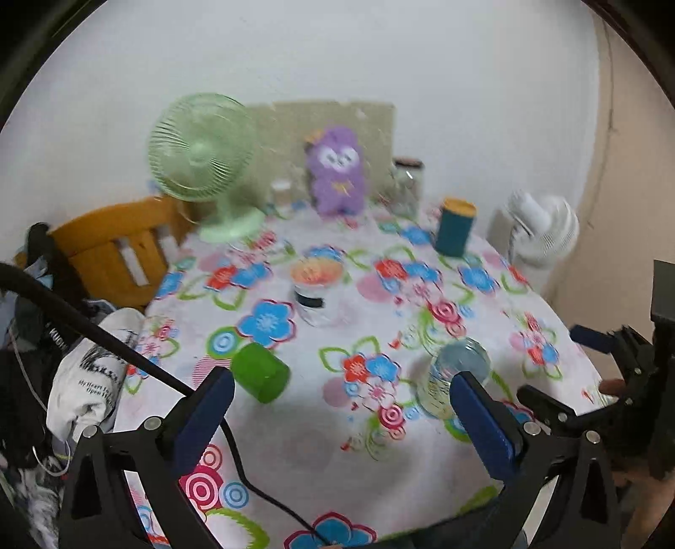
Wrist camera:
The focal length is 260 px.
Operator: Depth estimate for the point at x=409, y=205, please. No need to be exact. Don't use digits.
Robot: sixty centimetres
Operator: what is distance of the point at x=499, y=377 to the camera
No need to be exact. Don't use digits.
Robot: twenty-eight centimetres
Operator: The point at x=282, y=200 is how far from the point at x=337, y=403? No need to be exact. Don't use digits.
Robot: fifty-three centimetres
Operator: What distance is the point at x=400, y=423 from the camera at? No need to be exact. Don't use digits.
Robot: twenty-five centimetres
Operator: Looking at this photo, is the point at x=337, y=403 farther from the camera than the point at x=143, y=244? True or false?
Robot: false
